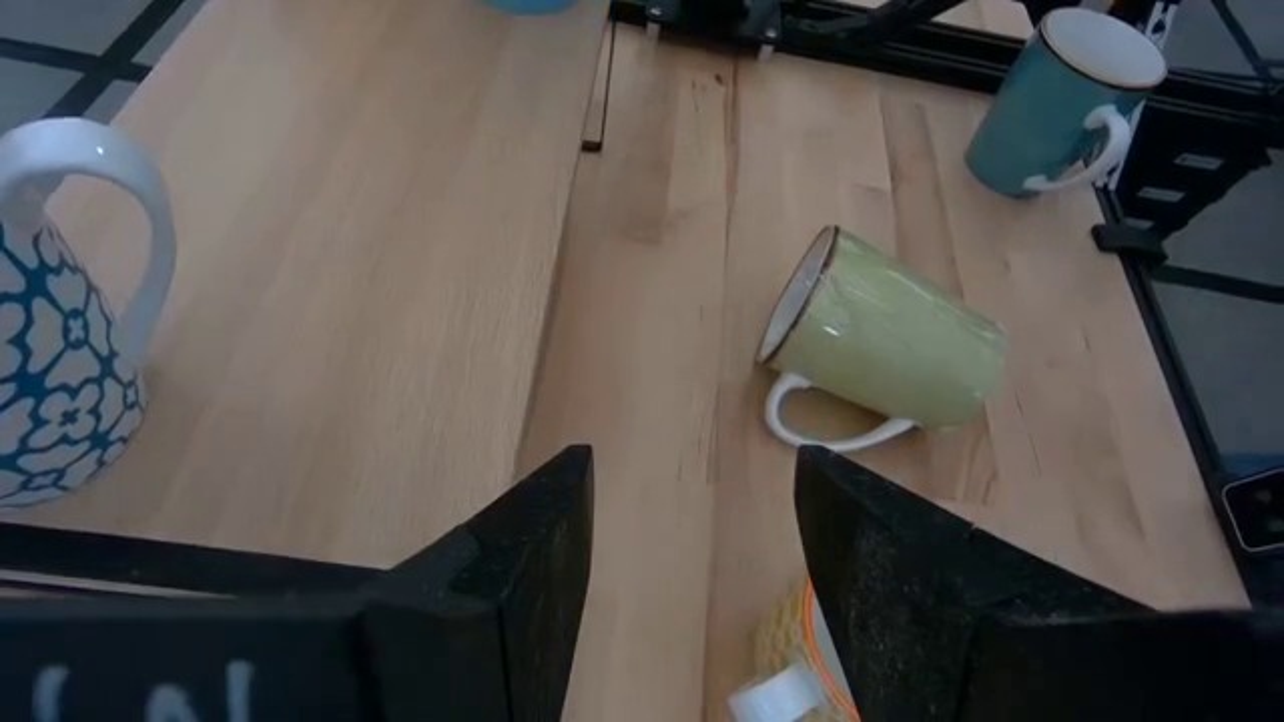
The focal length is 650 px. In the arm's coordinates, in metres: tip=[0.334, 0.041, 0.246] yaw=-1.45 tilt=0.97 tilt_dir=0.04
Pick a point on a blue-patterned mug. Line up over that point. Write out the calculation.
Blue-patterned mug: pixel (73, 351)
Spot straight below the gripper: (609, 707)
Offset right in the image ≈ -0.154 m
Offset up in the image ≈ 0.052 m
Image right, in the arm's axes = (cos(yaw), sin(yaw)) = (cos(-1.45), sin(-1.45)) = (0.121, -0.993)
Image up, in the arm's axes = (-sin(yaw), cos(yaw)) = (0.993, 0.121)
Move = offset right × image right + offset up × image up = -0.154 × (0.121, -0.993) + 0.052 × (0.993, 0.121) = (0.033, 0.159) m
Target = tip + move = (0.334, 0.041) + (0.033, 0.159) = (0.367, 0.200) m
Distance to move = √(0.033² + 0.159²) = 0.162 m
Lined up already (within 0.02 m)? 0.162 ≥ 0.02, so no
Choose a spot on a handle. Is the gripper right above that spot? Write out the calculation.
Handle: pixel (51, 149)
Spot straight below the gripper: (609, 707)
Offset right in the image ≈ -0.140 m
Offset up in the image ≈ 0.072 m
Image right, in the arm's axes = (cos(yaw), sin(yaw)) = (cos(-1.45), sin(-1.45)) = (0.121, -0.993)
Image up, in the arm's axes = (-sin(yaw), cos(yaw)) = (0.993, 0.121)
Move = offset right × image right + offset up × image up = -0.140 × (0.121, -0.993) + 0.072 × (0.993, 0.121) = (0.055, 0.148) m
Target = tip + move = (0.334, 0.041) + (0.055, 0.148) = (0.389, 0.189) m
Distance to move = √(0.055² + 0.148²) = 0.158 m
Lined up (within 0.02 m)? 0.158 ≥ 0.02, so no
